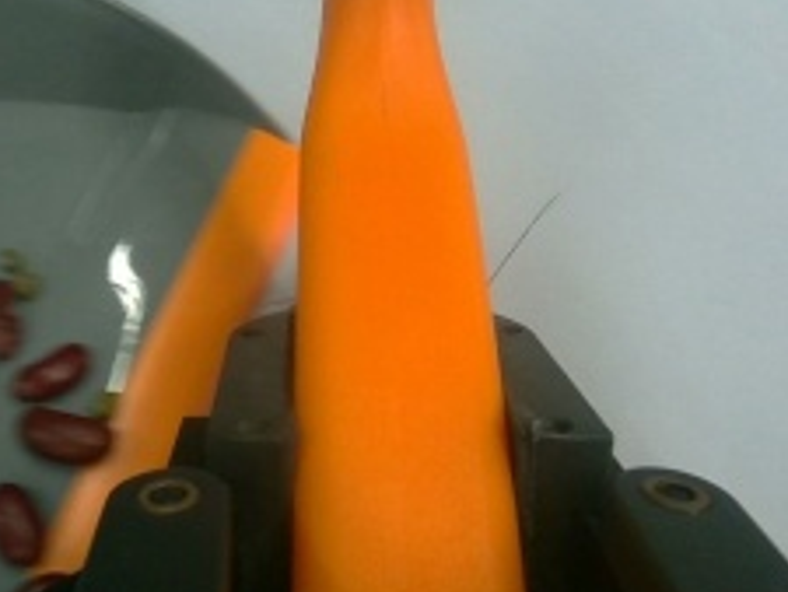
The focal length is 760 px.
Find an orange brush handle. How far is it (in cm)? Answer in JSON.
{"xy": [408, 583], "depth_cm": 7.3}
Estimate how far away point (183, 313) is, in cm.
15.8
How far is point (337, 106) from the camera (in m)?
0.105
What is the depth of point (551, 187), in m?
0.177
